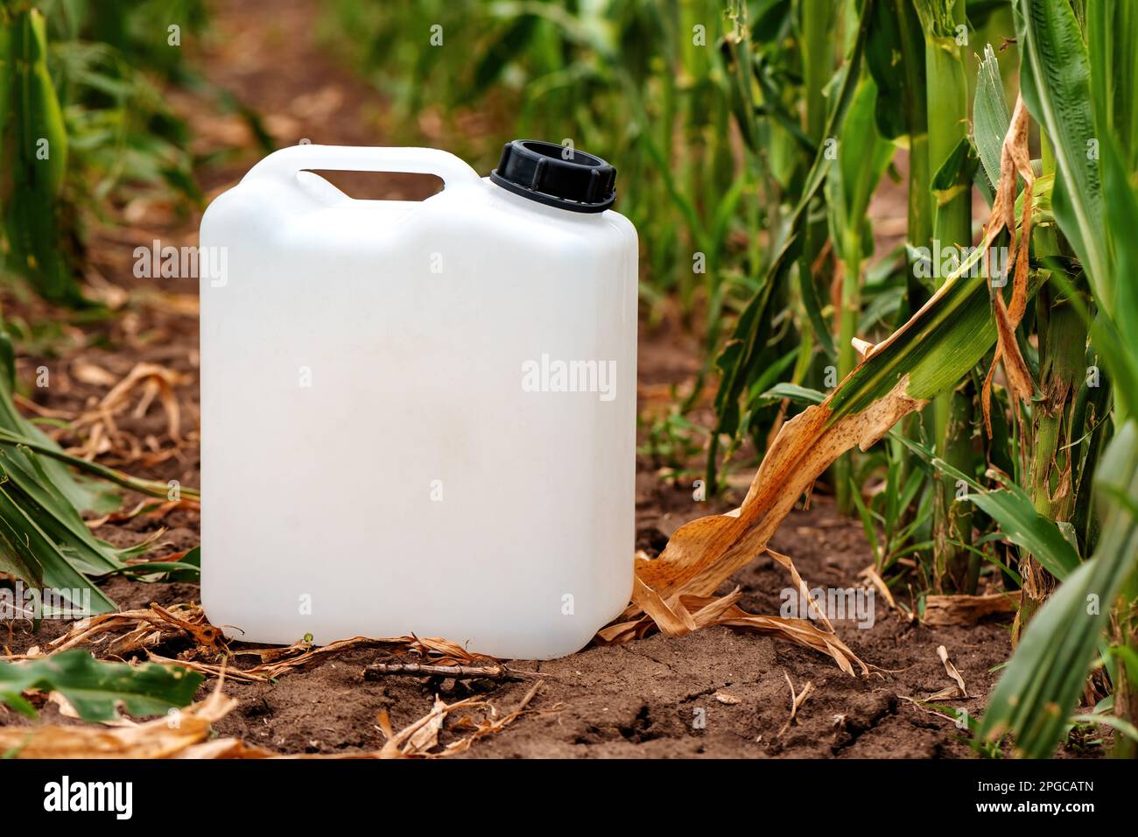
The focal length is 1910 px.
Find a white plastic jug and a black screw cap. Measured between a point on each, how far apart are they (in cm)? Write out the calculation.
White plastic jug: at (419, 401), depth ~ 112.1 cm
Black screw cap: at (557, 175), depth ~ 110.1 cm
Gap across the image ~ 15.3 cm
Depth gap = 112.1 - 110.1 = 2.0 cm
Straight-line distance = sqrt(gap across the image**2 + depth gap**2) = sqrt(15.3**2 + 2.0**2) = 15.4 cm
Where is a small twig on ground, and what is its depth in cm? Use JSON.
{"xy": [447, 670], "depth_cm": 112.6}
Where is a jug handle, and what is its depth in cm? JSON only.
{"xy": [365, 162], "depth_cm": 112.1}
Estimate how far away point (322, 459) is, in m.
1.14
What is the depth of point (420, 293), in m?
1.11
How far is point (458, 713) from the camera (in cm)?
109.5
